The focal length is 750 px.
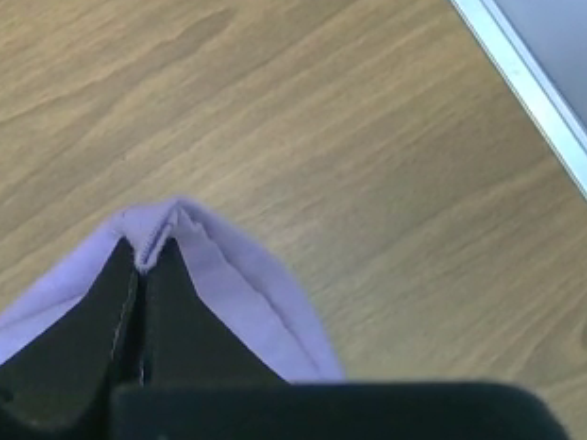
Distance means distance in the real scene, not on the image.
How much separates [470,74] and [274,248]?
0.096 meters

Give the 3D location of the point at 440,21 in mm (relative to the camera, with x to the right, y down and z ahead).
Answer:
(54, -73, 282)

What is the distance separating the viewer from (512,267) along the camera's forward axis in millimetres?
274

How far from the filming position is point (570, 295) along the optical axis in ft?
0.903

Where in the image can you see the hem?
[219, 269]

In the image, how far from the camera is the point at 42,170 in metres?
0.259

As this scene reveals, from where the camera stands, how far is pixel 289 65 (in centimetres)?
27.4

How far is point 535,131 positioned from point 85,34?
0.167 m

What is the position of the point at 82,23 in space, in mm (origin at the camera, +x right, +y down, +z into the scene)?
(-79, -73, 267)

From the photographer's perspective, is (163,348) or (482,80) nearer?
(163,348)

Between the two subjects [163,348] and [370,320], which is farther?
[370,320]

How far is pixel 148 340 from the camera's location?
9.3cm

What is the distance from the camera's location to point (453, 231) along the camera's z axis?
0.896 ft

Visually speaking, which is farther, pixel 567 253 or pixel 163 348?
pixel 567 253

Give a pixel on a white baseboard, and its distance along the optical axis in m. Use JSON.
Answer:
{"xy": [512, 78], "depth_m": 0.285}

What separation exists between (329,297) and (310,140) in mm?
56

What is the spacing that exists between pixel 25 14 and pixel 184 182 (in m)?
0.088

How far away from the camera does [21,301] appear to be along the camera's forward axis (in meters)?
0.250

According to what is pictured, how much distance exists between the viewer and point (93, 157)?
0.262 m
